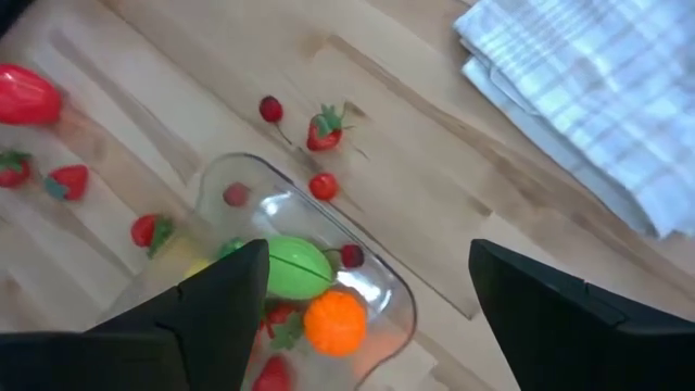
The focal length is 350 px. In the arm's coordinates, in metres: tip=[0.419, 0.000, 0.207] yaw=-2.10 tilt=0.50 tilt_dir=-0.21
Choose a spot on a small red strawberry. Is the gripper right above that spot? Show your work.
Small red strawberry: at (278, 375)
Where the gripper would land: (397, 241)
Offset right in the picture ≈ -0.100 m
Offset up in the picture ≈ -0.112 m
Picture right, in the arm's axes = (cos(yaw), sin(yaw)) = (cos(-2.10), sin(-2.10)) = (-0.505, -0.863)
Picture up, in the arm's axes = (-sin(yaw), cos(yaw)) = (0.863, -0.505)
Move = offset right × picture right + offset up × picture up = -0.100 × (-0.505, -0.863) + (-0.112) × (0.863, -0.505) = (-0.046, 0.143) m
New position = tip + move = (0.419, 0.000) + (-0.046, 0.143) = (0.373, 0.143) m
Distance to move = √((-0.046)² + 0.143²) = 0.150 m
Lined up (within 0.02 m)? 0.150 ≥ 0.02, so no
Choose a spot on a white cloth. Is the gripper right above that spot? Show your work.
White cloth: at (582, 64)
Where the gripper would land: (397, 241)
Offset right in the picture ≈ 0.157 m
Offset up in the picture ≈ 0.148 m
Picture right, in the arm's axes = (cos(yaw), sin(yaw)) = (cos(-2.10), sin(-2.10)) = (-0.505, -0.863)
Picture up, in the arm's axes = (-sin(yaw), cos(yaw)) = (0.863, -0.505)
Move = offset right × picture right + offset up × picture up = 0.157 × (-0.505, -0.863) + 0.148 × (0.863, -0.505) = (0.048, -0.210) m
New position = tip + move = (0.419, 0.000) + (0.048, -0.210) = (0.467, -0.210) m
Distance to move = √(0.048² + (-0.210)²) = 0.215 m
Lined up (within 0.02 m)? 0.215 ≥ 0.02, so no
